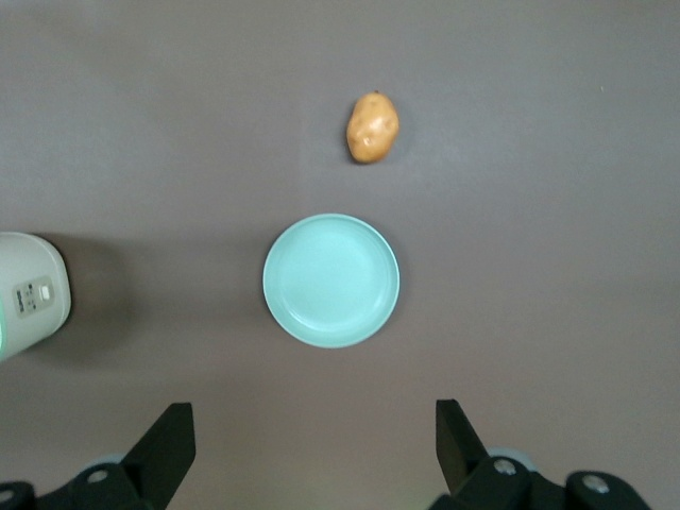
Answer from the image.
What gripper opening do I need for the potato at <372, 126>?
About 68 millimeters

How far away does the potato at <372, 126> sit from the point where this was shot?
About 530 millimeters

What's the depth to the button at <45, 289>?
About 548 millimeters

